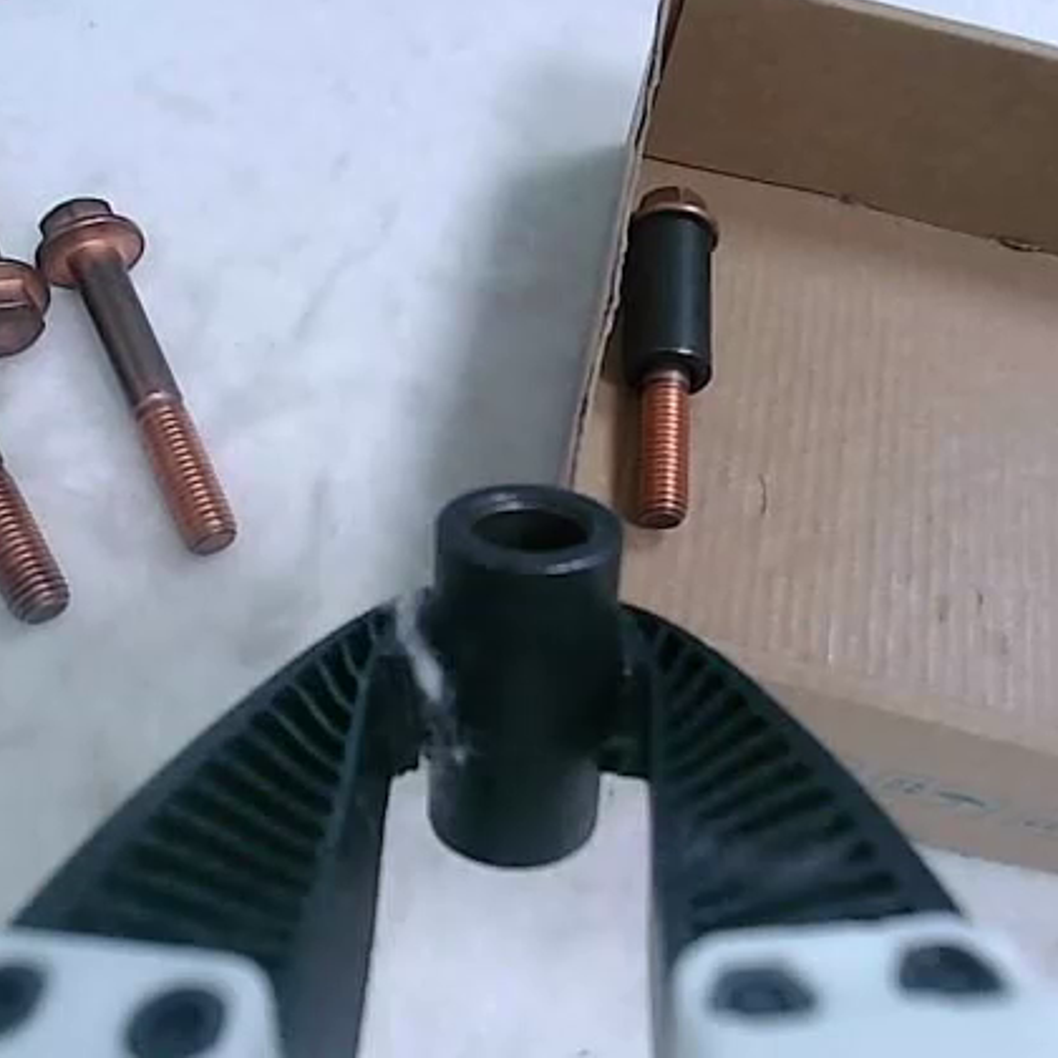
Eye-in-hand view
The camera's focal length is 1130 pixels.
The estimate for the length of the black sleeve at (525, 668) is 4.1 centimetres.
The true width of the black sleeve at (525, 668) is 2.2 centimetres.
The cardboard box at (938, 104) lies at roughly 24.2 centimetres from the camera.
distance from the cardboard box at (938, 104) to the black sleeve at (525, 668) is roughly 18.1 centimetres
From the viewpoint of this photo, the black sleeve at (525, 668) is 11.3 centimetres away.
